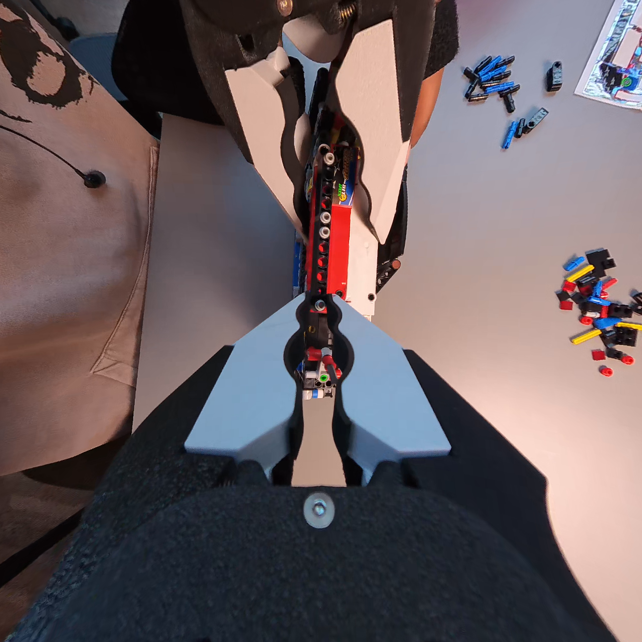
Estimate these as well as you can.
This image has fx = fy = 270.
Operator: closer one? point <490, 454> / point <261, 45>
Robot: point <490, 454>
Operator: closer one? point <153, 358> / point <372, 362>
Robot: point <372, 362>
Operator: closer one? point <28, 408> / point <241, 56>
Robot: point <241, 56>
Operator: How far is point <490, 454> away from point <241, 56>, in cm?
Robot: 17.0
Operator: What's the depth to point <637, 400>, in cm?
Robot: 24.0
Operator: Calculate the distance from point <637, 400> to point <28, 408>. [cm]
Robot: 53.3
